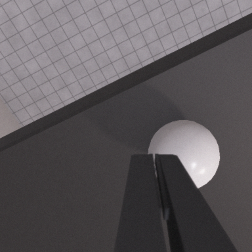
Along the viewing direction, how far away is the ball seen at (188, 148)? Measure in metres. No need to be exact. 0.15 metres
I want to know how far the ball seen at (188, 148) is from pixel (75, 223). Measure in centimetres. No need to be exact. 12 centimetres
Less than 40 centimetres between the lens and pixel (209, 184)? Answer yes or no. yes
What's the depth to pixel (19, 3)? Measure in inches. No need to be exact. 35 inches
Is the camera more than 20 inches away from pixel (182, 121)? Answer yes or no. no
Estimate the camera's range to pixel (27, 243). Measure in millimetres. 231 millimetres
